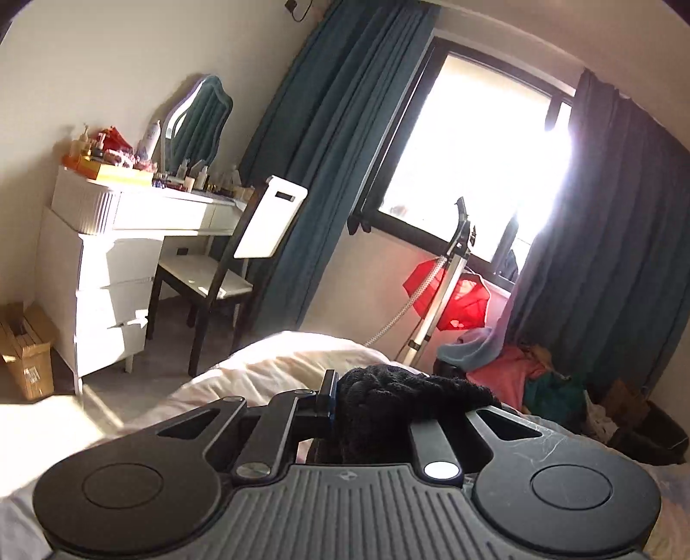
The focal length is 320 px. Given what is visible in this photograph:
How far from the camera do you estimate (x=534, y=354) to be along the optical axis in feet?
4.862

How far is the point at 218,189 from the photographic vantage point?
1.559 meters

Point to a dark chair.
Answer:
[233, 276]

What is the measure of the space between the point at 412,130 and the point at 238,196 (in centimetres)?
112.8

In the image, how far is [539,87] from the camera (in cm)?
152.1

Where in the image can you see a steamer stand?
(449, 280)

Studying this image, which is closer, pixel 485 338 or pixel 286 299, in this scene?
pixel 485 338

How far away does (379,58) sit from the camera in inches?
62.09

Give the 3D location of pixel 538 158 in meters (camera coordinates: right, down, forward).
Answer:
(1.190, -0.892, 1.647)

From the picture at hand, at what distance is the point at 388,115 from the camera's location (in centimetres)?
165.7

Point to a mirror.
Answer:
(199,126)

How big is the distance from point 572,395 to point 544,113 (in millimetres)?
1730

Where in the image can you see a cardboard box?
[26, 345]

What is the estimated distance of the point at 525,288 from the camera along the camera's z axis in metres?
1.432

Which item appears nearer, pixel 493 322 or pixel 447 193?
pixel 493 322

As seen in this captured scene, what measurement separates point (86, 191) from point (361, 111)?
1.511 m

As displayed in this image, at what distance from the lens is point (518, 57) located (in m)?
1.445

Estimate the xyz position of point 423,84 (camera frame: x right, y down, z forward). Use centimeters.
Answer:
(47.5, -140.6, 173.1)

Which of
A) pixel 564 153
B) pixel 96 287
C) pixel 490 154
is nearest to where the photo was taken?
pixel 96 287

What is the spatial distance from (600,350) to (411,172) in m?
1.599

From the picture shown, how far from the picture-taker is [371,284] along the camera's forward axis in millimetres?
1851

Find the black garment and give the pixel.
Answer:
(388,388)
